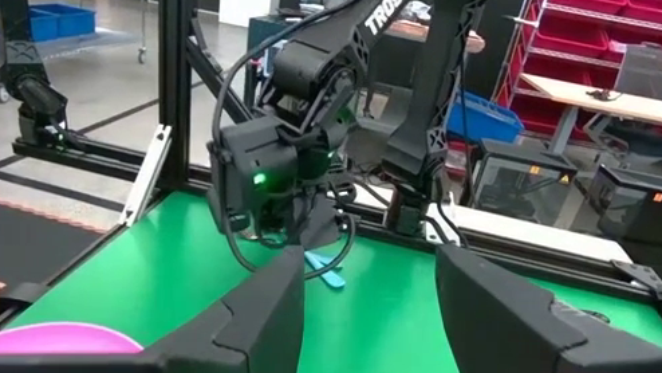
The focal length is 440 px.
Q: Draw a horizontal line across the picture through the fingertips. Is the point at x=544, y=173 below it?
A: no
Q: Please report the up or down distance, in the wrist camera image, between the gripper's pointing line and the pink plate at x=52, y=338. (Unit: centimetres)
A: 19 down
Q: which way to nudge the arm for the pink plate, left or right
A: left
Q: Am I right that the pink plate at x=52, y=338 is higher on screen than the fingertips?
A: no
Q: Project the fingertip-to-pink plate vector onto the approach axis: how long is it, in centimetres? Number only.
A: 20
